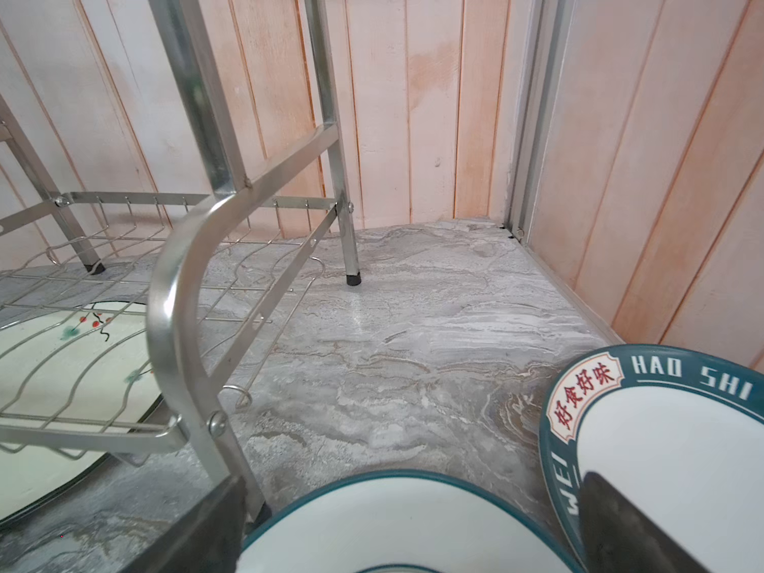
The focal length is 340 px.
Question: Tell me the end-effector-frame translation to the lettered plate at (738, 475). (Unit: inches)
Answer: Right by 7.6 in / down by 3.4 in / forward by 2.8 in.

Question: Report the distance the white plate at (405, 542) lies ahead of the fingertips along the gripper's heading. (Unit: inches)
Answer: 1.5 in.

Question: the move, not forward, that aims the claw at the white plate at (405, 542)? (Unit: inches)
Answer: Left by 0.0 in / down by 3.6 in.

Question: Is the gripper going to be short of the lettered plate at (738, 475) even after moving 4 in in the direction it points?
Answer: No.

